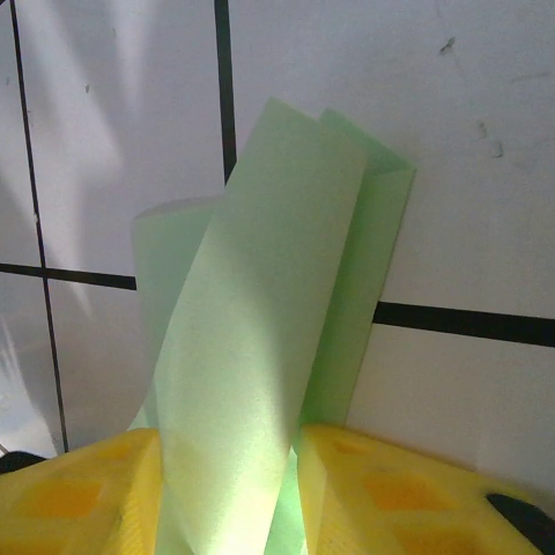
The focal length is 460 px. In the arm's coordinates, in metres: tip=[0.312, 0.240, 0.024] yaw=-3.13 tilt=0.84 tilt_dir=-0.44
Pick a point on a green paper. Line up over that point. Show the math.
Green paper: at (237, 353)
Where the gripper would land: (228, 450)
Offset right in the image ≈ 0.004 m
Offset up in the image ≈ 0.021 m
Image right, in the arm's axes = (cos(yaw), sin(yaw)) = (cos(-3.13), sin(-3.13)) = (-1.000, -0.012)
Image up, in the arm's axes = (-sin(yaw), cos(yaw)) = (0.012, -1.000)
Move = offset right × image right + offset up × image up = 0.004 × (-1.000, -0.012) + 0.021 × (0.012, -1.000) = (-0.004, -0.021) m
New position = tip + move = (0.312, 0.240) + (-0.004, -0.021) = (0.308, 0.219) m
Distance to move = √((-0.004)² + (-0.021)²) = 0.021 m
Already lined up (within 0.02 m)? 0.021 ≥ 0.02, so no
